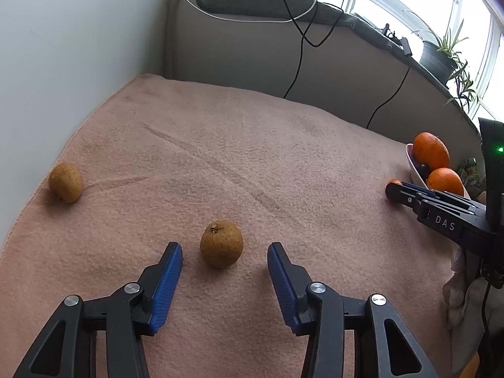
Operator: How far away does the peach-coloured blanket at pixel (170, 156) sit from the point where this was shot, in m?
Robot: 0.174
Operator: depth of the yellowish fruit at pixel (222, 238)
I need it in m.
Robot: 0.114
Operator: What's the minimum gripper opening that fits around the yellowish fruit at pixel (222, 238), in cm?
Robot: 2.4
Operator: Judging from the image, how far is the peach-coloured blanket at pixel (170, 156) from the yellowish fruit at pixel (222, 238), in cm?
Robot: 9.2
